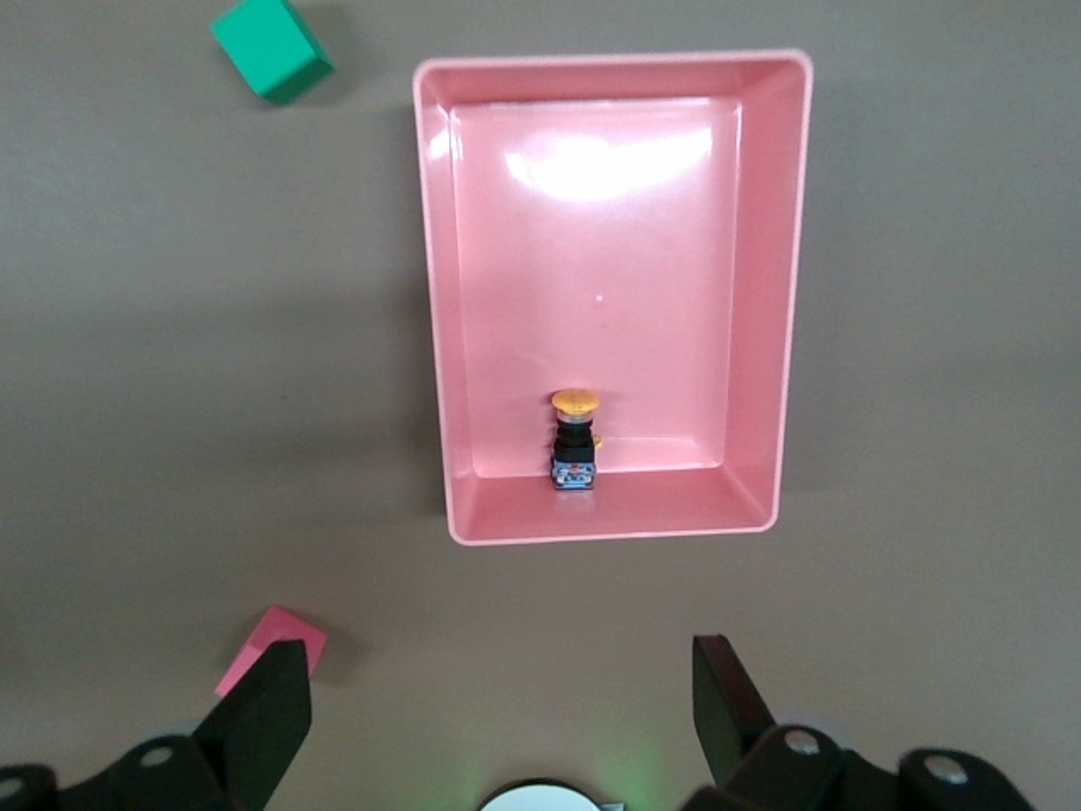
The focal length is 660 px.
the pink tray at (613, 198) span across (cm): 24.3
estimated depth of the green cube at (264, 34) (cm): 41.7
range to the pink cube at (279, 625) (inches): 23.1
